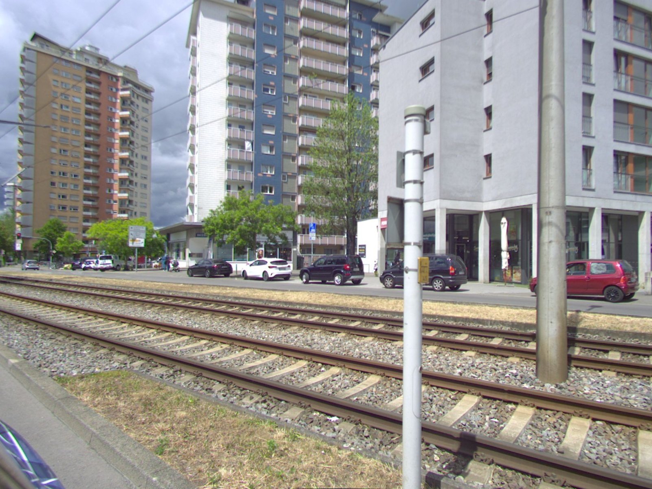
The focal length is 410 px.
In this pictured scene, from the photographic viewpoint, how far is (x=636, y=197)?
22.4 meters

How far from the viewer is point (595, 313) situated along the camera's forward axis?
980 cm

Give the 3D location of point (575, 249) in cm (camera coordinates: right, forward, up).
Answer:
(1505, 2401, -27)

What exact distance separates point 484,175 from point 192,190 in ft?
156

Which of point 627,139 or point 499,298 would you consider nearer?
point 499,298

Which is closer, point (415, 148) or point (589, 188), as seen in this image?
point (415, 148)

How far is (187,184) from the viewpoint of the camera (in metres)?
61.2

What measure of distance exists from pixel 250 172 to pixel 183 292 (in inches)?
1655

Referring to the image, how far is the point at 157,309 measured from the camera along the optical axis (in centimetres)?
1290

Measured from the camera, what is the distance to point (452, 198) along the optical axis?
23.1m

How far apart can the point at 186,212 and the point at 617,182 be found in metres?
52.4

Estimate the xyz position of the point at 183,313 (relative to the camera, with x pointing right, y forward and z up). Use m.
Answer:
(-4.13, 11.94, -1.95)

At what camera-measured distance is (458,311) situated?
427 inches

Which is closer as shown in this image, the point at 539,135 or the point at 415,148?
the point at 415,148

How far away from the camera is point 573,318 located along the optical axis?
9.32 meters

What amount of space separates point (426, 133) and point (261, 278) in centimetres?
2509

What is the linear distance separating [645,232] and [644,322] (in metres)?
18.0

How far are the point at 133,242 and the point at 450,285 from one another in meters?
36.8

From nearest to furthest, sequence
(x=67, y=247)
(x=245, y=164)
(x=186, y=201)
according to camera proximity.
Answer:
(x=245, y=164)
(x=186, y=201)
(x=67, y=247)

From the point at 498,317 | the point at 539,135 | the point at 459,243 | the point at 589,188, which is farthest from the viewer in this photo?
the point at 459,243

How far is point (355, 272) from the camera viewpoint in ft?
72.6

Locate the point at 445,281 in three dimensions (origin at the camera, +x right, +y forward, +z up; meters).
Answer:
(5.23, 17.69, -1.57)

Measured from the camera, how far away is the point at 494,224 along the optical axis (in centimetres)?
2508
